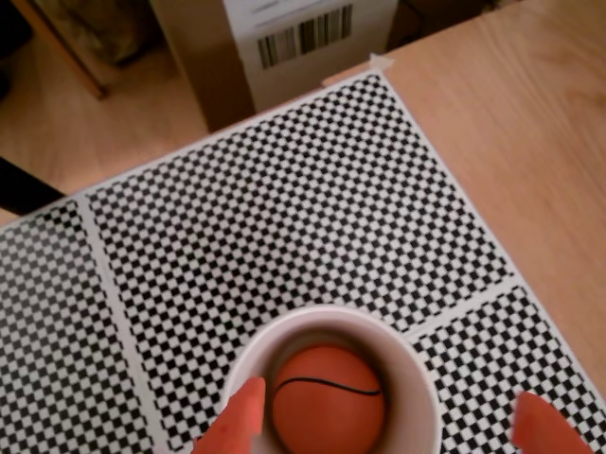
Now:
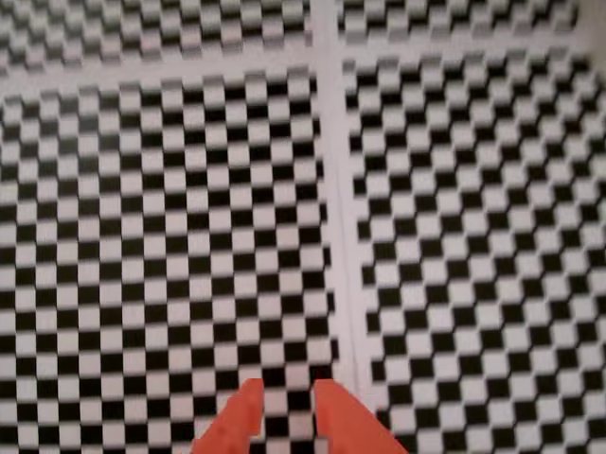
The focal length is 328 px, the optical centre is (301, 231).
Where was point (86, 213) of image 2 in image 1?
out of view
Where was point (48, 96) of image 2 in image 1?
out of view
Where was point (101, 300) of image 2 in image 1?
out of view
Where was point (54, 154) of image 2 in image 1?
out of view
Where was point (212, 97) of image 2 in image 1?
out of view
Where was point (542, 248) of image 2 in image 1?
out of view
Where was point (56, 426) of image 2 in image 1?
out of view
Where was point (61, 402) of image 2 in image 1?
out of view
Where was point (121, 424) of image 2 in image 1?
out of view
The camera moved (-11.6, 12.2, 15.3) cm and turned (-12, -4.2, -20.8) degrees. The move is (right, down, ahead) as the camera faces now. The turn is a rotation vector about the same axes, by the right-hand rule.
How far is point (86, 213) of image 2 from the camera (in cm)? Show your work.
Same point in image 1: out of view, so can't triangulate
Estimated depth ≈ 9.7 cm
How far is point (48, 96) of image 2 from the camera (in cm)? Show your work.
Same point in image 1: out of view, so can't triangulate
Estimated depth ≈ 10.0 cm
